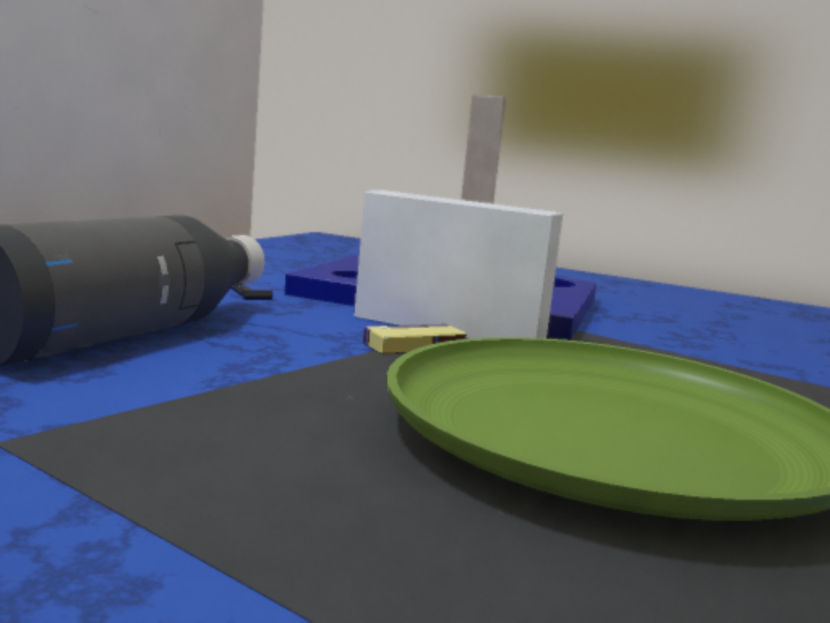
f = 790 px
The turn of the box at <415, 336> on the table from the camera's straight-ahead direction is 57°.
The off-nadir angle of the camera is 78°.
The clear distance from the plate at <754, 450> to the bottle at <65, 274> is 12.5 centimeters.
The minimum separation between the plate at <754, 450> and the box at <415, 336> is 4.4 centimeters.
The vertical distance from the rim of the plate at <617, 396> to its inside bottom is 1.6 centimeters.
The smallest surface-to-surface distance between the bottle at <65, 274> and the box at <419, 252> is 5.6 centimeters.
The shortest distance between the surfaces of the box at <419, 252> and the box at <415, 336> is 1.1 centimeters.
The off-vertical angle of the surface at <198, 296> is 16°.
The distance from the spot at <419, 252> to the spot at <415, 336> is 6.7 centimeters.
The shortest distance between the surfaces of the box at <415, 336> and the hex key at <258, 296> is 11.4 centimeters.
